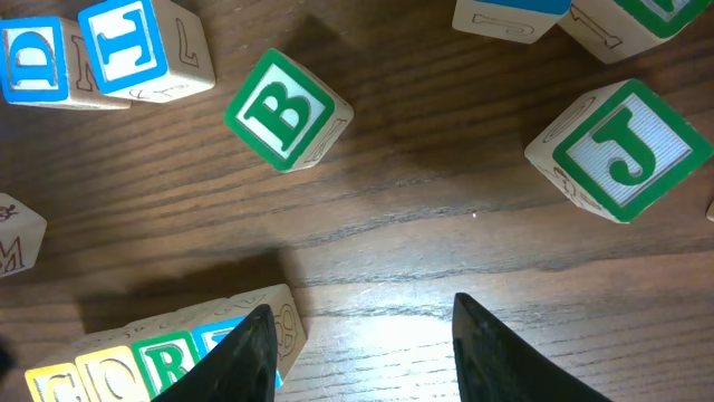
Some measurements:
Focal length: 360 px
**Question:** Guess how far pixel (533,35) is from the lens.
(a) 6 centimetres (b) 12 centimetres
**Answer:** b

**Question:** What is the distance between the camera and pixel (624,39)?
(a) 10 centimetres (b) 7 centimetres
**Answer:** a

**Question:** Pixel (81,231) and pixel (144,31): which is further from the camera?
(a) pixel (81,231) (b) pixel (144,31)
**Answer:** a

